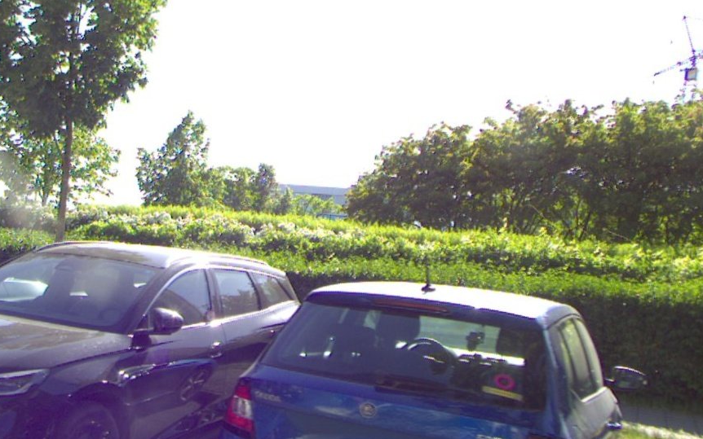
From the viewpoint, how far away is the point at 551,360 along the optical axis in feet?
11.5

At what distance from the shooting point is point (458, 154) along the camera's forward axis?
97.0 feet

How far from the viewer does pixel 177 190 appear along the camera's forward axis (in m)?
33.1

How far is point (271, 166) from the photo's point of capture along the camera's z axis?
144 feet

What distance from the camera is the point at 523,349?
3.48 meters

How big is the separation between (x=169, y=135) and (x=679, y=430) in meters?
27.4

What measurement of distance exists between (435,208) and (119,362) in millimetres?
23410

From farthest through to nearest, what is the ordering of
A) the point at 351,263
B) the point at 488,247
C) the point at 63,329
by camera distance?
the point at 488,247, the point at 351,263, the point at 63,329

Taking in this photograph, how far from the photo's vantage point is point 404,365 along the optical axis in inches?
139

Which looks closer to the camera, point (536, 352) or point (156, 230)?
point (536, 352)

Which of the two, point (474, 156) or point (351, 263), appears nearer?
point (351, 263)

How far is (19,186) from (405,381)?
23.6 metres

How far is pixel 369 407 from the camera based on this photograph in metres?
3.29

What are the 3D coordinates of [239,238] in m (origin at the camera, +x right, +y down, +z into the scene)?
(-2.60, 0.41, 18.49)

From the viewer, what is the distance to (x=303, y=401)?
3392mm

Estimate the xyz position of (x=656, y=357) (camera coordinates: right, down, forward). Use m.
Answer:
(4.07, 1.85, 11.96)

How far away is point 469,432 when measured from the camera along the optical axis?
10.5 ft

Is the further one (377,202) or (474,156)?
(377,202)

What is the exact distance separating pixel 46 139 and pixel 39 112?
59 cm

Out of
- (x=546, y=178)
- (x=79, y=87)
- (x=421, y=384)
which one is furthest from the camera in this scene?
(x=546, y=178)

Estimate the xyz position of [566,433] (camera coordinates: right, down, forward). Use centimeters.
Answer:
(81, 81, 329)

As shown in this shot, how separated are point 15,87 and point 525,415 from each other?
8.23 metres

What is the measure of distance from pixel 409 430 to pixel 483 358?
52 cm
